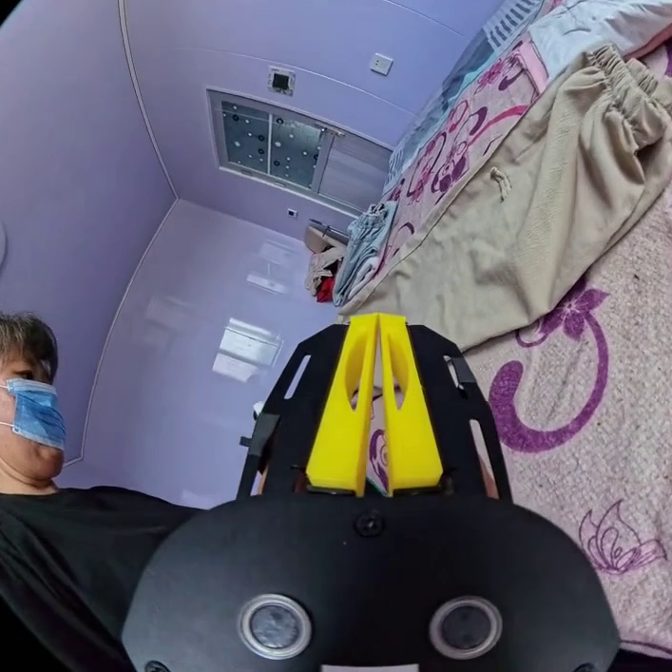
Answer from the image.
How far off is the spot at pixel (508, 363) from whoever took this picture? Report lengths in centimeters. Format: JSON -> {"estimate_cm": 21.5}
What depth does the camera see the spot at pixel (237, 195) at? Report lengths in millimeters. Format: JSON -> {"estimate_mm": 2379}
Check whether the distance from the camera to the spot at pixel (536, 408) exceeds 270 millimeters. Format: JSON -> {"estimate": false}
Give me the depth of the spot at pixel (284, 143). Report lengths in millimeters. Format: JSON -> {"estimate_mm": 1604}
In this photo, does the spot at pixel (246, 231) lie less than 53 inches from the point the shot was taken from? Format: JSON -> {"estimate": false}
